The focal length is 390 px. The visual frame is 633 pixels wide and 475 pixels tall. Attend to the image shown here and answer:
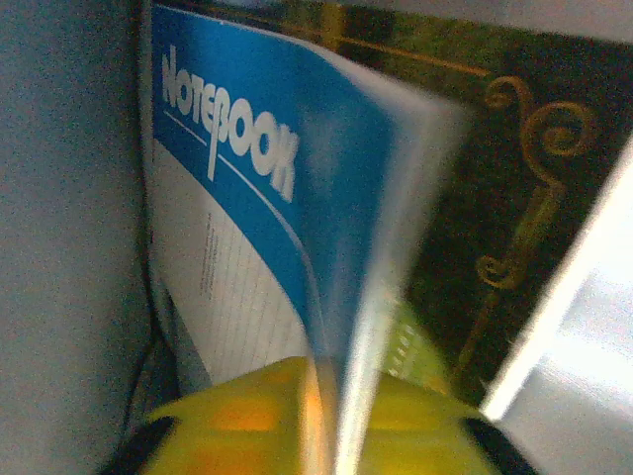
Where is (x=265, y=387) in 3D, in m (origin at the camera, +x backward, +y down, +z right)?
(-0.076, 0.029, -0.010)

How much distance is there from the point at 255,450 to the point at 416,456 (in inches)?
0.97

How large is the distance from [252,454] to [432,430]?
0.03 m

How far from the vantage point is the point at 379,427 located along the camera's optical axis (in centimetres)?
6.3

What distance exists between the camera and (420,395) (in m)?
0.07

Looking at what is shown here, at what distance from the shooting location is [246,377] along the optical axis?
7.9 centimetres

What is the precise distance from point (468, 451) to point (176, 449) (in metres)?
0.04

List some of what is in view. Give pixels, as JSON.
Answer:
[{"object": "blue notebook", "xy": [246, 198]}]

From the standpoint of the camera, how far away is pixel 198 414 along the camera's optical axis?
0.221 feet

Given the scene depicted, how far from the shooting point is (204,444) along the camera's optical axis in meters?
0.06

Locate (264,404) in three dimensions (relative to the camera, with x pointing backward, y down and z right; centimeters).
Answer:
(-7.0, 3.0, -0.9)

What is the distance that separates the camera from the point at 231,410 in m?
0.07

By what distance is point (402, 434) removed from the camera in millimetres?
61

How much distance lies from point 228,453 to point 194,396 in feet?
0.05

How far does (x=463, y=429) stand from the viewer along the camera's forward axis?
6.1 centimetres
